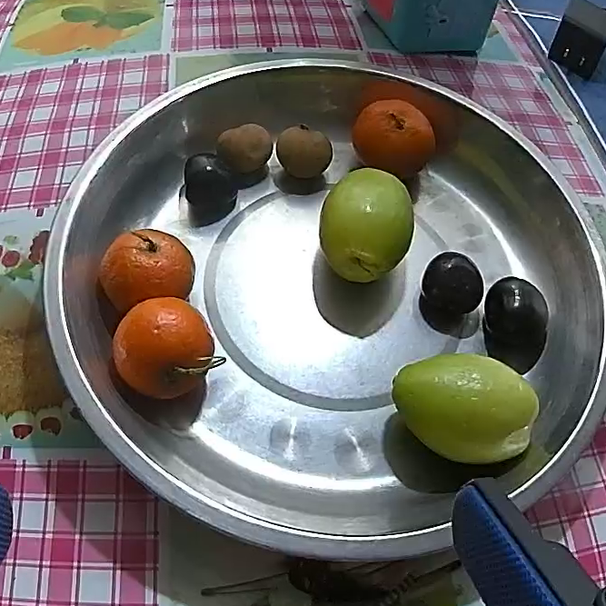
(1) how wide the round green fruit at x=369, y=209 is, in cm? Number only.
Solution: 3.7
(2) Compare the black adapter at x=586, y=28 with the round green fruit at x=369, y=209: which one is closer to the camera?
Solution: round green fruit
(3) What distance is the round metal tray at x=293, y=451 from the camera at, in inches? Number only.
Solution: 7.9
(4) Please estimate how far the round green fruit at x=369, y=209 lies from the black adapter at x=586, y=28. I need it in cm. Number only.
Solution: 26.2
